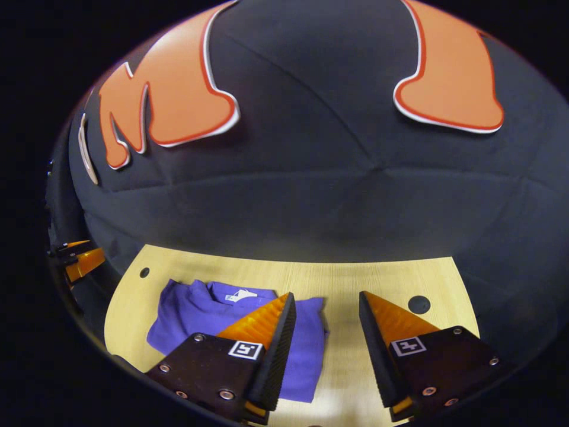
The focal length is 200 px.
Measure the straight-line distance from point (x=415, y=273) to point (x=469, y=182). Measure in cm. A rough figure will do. 29cm
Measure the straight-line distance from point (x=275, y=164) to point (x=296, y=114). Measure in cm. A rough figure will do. 8cm
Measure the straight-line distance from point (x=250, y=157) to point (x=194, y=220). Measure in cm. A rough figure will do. 24cm
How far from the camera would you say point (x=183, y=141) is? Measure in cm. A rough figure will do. 22cm
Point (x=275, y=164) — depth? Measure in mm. 235mm
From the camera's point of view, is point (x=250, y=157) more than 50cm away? No
